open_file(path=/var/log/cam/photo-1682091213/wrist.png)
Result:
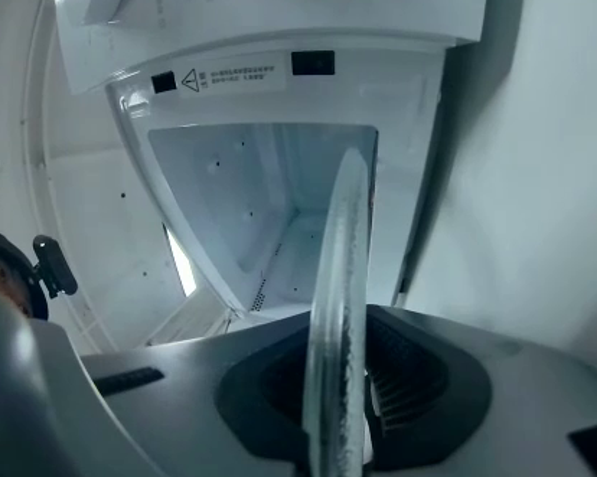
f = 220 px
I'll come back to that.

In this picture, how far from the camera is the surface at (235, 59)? approx. 93 mm
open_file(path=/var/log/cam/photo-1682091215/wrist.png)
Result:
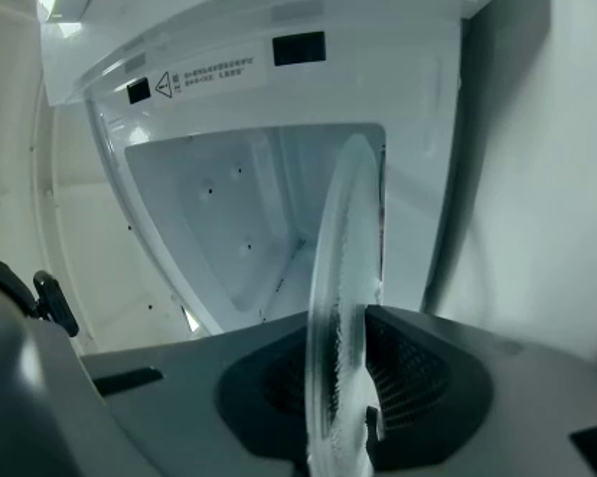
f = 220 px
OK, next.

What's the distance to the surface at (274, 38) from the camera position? approx. 66 mm
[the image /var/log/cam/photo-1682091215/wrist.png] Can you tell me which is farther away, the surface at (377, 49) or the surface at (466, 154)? the surface at (466, 154)
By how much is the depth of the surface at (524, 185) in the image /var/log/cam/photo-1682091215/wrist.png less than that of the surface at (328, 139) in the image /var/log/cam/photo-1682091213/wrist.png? 312 mm
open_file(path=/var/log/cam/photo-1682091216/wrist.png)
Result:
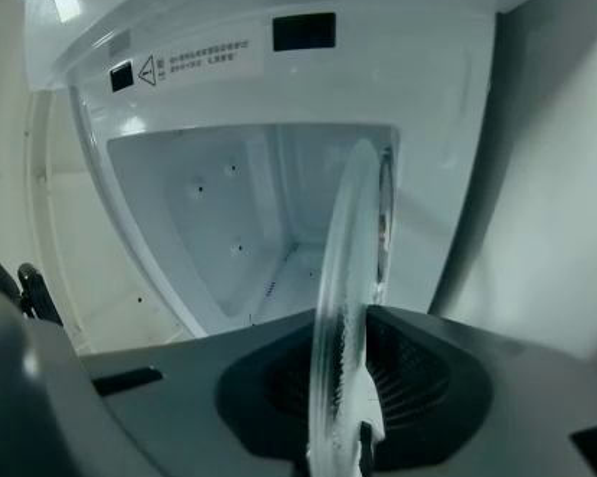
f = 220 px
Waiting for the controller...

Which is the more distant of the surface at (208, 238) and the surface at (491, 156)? the surface at (208, 238)
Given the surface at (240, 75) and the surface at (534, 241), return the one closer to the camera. the surface at (534, 241)
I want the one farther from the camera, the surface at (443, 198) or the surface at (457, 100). the surface at (443, 198)
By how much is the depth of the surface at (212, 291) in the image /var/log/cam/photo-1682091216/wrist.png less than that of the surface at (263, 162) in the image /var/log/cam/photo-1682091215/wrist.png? 91 mm
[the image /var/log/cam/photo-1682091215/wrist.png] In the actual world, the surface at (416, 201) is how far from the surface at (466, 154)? approx. 41 mm
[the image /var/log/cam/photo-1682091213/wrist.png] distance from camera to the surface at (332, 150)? approx. 372 mm
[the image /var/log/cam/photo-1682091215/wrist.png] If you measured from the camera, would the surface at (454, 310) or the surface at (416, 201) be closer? the surface at (416, 201)
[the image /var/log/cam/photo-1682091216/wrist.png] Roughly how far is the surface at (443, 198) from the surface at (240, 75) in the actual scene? approx. 90 mm
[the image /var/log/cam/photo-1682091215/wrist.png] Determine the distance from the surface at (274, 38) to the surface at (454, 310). approx. 172 mm
